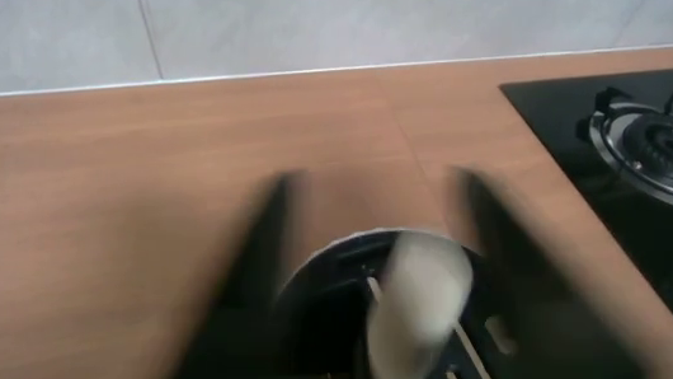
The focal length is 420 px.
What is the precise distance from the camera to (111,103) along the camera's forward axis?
0.48 m

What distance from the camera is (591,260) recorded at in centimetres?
43.2

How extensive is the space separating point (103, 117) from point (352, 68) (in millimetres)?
329

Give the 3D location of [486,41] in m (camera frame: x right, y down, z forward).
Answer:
(0.235, -0.231, 0.643)

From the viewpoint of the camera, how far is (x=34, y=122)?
17.46 inches

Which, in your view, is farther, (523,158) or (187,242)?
(523,158)

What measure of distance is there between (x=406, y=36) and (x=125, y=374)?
0.53 meters

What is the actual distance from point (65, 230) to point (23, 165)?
0.308ft

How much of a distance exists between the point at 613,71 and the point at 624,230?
371 millimetres

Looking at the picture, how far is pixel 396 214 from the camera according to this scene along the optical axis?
437 millimetres

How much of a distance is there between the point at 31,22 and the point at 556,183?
0.63m

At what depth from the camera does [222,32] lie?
1.728 feet

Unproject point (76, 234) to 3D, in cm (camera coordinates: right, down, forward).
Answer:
(-22.9, 4.0, 37.0)

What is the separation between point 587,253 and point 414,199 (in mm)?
195

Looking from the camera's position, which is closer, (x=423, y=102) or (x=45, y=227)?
(x=45, y=227)

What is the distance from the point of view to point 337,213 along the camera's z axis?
42.8 cm

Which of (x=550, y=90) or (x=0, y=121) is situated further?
(x=550, y=90)

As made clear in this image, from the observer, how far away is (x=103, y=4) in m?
0.47

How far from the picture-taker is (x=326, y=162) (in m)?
0.47

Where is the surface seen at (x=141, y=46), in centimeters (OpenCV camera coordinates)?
(-23.7, -17.4, 51.4)

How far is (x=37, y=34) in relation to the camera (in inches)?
18.70
